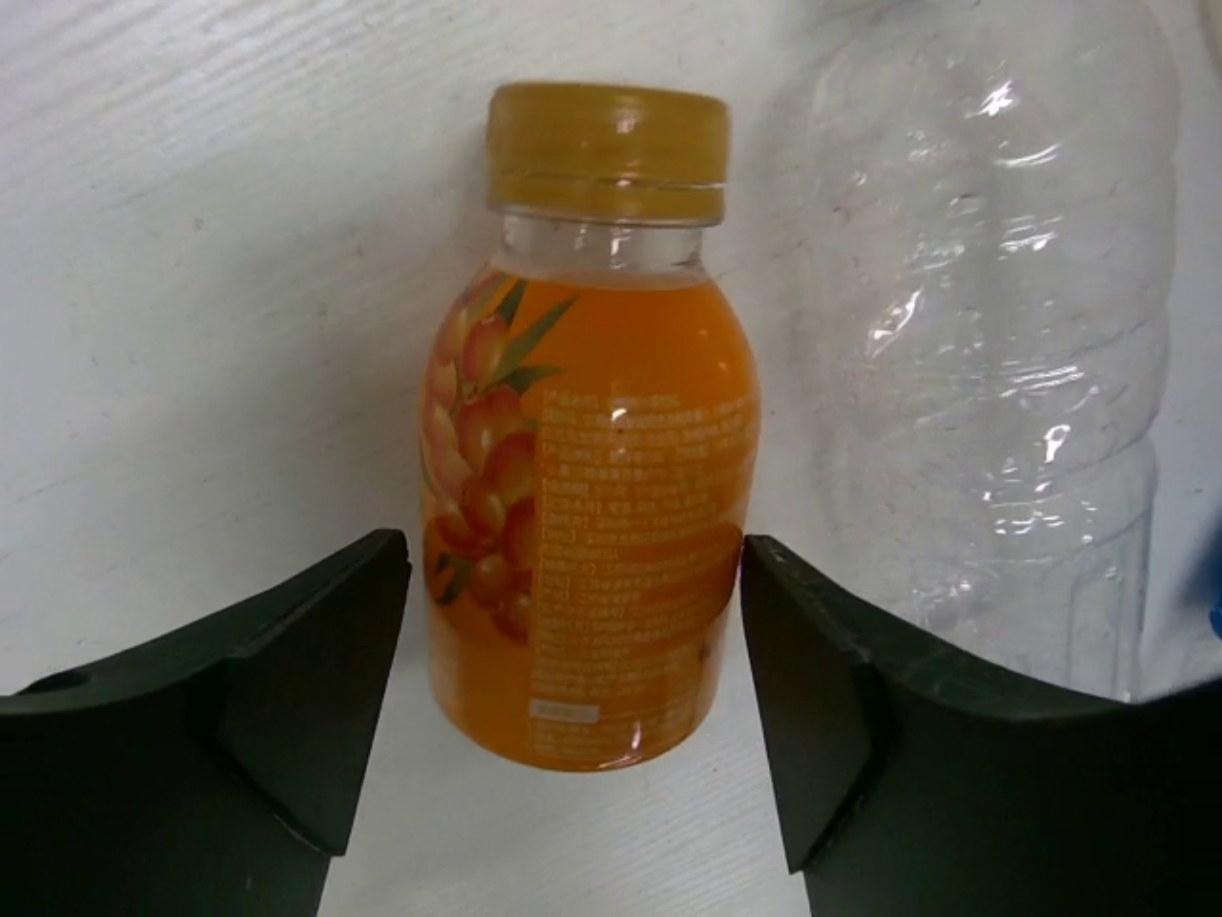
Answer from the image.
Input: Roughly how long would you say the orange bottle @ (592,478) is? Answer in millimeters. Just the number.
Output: 113
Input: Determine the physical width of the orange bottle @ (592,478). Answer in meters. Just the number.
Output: 0.059
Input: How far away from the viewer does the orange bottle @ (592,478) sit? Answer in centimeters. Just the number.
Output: 11.6
